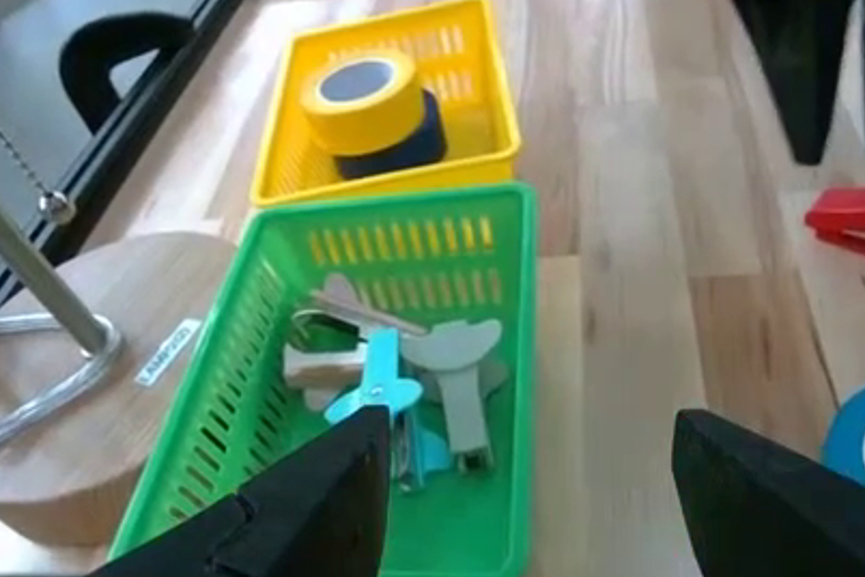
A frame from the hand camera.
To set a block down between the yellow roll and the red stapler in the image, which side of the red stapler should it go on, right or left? Left.
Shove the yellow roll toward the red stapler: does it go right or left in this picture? Right.
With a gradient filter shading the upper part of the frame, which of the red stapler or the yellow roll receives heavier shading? The yellow roll.
